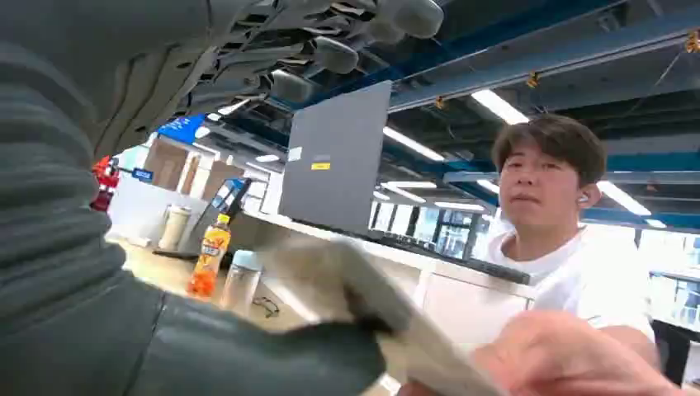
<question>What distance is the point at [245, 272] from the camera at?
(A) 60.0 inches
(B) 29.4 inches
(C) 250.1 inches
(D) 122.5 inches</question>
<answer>(B)</answer>
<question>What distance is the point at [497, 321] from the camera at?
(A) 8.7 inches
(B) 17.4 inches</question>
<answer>(B)</answer>
